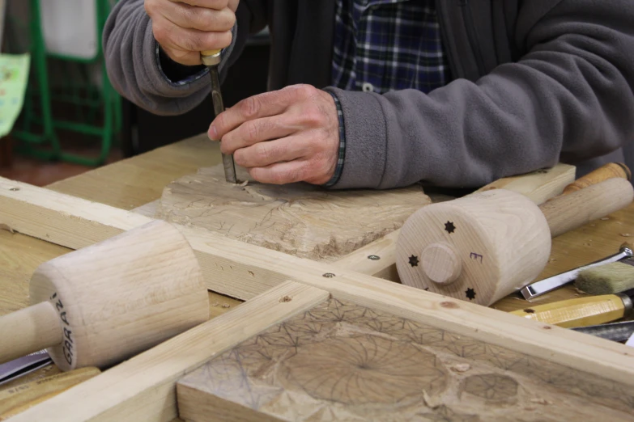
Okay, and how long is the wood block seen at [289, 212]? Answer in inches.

~11in

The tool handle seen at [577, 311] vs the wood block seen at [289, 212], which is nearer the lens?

The tool handle

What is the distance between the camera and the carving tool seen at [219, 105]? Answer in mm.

~1266mm

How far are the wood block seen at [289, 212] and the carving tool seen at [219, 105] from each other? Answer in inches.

~7in

